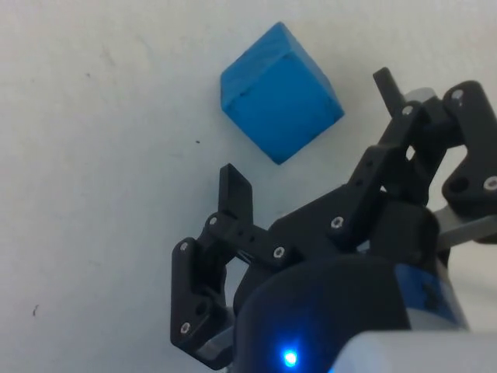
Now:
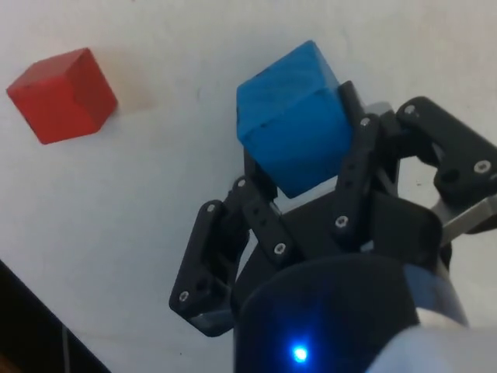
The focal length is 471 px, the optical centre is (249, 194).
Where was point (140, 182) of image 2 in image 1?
out of view
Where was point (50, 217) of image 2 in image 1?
out of view
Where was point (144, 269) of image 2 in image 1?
out of view
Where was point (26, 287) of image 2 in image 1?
out of view
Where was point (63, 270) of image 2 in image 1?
out of view
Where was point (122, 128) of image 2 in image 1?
out of view
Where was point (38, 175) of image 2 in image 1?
out of view
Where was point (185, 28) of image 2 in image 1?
out of view
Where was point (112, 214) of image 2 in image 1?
out of view
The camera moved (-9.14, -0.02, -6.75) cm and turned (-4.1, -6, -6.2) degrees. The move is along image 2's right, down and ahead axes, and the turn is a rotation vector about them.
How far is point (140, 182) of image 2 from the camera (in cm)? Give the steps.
Match in image 1: out of view, so can't triangulate
Estimated depth ~ 44.7 cm
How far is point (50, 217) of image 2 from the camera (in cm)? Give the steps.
Match in image 1: out of view, so can't triangulate
Estimated depth ~ 48.7 cm
